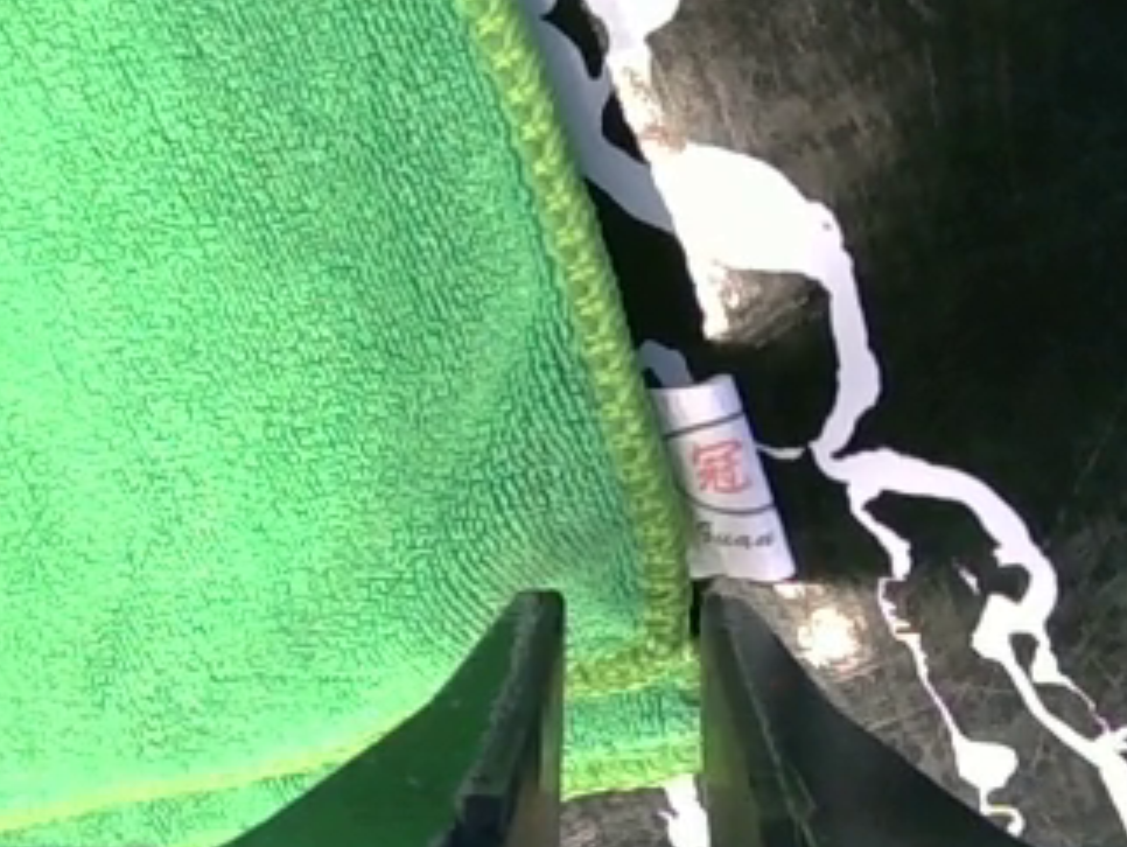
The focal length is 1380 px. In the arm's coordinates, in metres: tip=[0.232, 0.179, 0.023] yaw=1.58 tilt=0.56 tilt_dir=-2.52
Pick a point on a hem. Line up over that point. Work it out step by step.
Hem: pixel (663, 540)
Going straight down, the gripper lands at: (653, 595)
Error right in the image ≈ 0.002 m
Error up in the image ≈ 0.008 m
Image right, in the arm's axes = (cos(yaw), sin(yaw)) = (cos(1.58), sin(1.58)) = (-0.009, 1.000)
Image up, in the arm's axes = (-sin(yaw), cos(yaw)) = (-1.000, -0.009)
Move = error right × image right + error up × image up = 0.002 × (-0.009, 1.000) + 0.008 × (-1.000, -0.009) = (-0.008, 0.002) m
New position = tip + move = (0.232, 0.179) + (-0.008, 0.002) = (0.224, 0.181) m
Length of the move = √((-0.008)² + 0.002²) = 0.008 m
Lined up already (within 0.02 m)? 0.008 < 0.02, so yes
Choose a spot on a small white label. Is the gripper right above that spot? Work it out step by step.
Small white label: pixel (729, 474)
Going straight down, the gripper lands at: (653, 595)
Error right in the image ≈ 0.007 m
Error up in the image ≈ 0.014 m
Image right, in the arm's axes = (cos(yaw), sin(yaw)) = (cos(1.58), sin(1.58)) = (-0.009, 1.000)
Image up, in the arm's axes = (-sin(yaw), cos(yaw)) = (-1.000, -0.009)
Move = error right × image right + error up × image up = 0.007 × (-0.009, 1.000) + 0.014 × (-1.000, -0.009) = (-0.014, 0.007) m
New position = tip + move = (0.232, 0.179) + (-0.014, 0.007) = (0.218, 0.186) m
Length of the move = √((-0.014)² + 0.007²) = 0.016 m
Lined up (within 0.02 m)? 0.016 < 0.02, so yes
